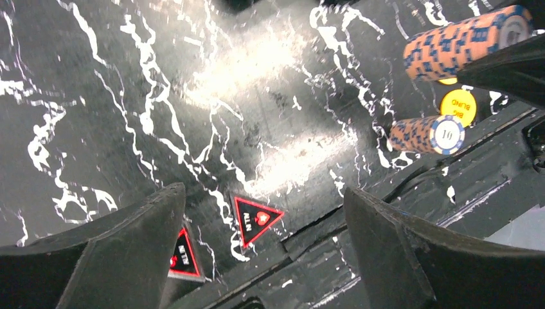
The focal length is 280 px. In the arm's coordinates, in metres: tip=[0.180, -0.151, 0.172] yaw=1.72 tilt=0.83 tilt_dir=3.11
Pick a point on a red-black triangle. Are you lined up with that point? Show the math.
Red-black triangle: pixel (258, 215)
Spot straight below the gripper: (237, 163)
Offset right in the image ≈ 0.022 m
Offset up in the image ≈ -0.058 m
Image right, in the arm's axes = (cos(yaw), sin(yaw)) = (cos(1.72), sin(1.72)) = (-0.149, 0.989)
Image up, in the arm's axes = (-sin(yaw), cos(yaw)) = (-0.989, -0.149)
Move = offset right · image right + offset up · image up = 0.022 · (-0.149, 0.989) + (-0.058) · (-0.989, -0.149) = (0.054, 0.030) m
New position = tip + move = (0.180, -0.151) + (0.054, 0.030) = (0.234, -0.121) m
Length of the move = √(0.054² + 0.030²) = 0.062 m
Lined up (within 0.02 m)? 0.062 ≥ 0.02, so no
